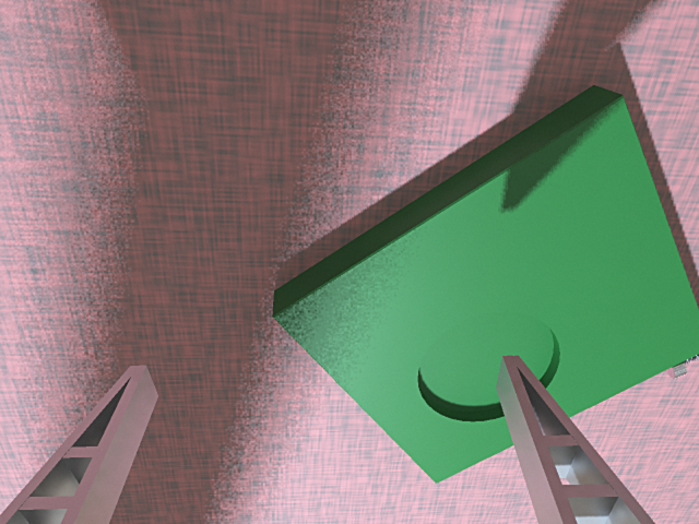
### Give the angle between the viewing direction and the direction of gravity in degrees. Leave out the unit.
30

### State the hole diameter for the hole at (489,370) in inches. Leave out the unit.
2.1

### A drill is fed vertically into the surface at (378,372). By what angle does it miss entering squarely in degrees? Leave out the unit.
0

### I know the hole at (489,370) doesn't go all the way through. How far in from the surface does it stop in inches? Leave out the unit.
0.2

